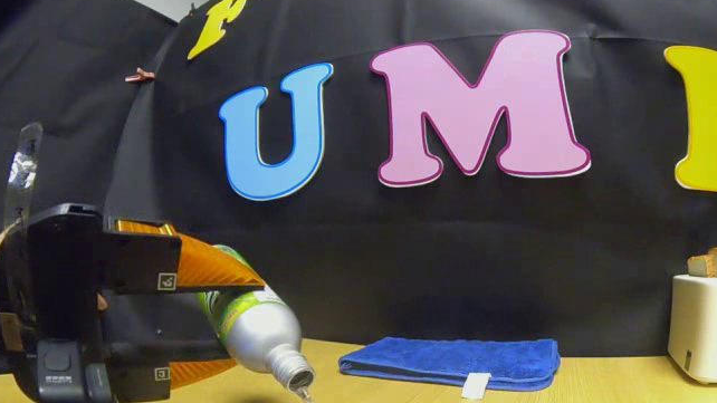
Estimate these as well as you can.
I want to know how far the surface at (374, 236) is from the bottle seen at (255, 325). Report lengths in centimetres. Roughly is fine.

Around 43cm

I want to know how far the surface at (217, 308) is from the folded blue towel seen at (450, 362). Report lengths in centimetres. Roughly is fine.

Around 38cm

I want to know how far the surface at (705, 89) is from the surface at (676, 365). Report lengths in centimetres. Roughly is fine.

Around 51cm

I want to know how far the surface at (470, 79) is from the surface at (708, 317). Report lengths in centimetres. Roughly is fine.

Around 55cm

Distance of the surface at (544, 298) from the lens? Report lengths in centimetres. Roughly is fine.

Around 50cm

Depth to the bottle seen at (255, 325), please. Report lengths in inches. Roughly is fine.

Around 10in

